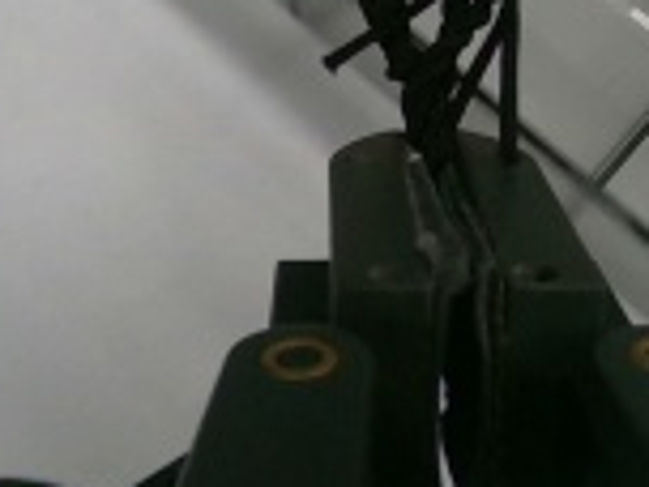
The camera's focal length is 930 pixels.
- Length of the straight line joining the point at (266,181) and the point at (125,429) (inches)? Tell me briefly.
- Between the point at (266,181) and the point at (125,429), the distance is 2.0in.
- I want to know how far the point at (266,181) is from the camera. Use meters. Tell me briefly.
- From the viewpoint of this photo, the point at (266,181) is 0.172m away.
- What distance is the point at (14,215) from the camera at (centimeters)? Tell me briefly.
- The estimated depth of the point at (14,215) from the camera is 17.3cm.
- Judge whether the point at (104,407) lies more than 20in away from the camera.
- Nope.
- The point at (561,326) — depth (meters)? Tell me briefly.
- The camera sees the point at (561,326) at a depth of 0.077m.
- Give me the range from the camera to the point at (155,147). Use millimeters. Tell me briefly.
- In camera coordinates, the point at (155,147) has a depth of 174mm.
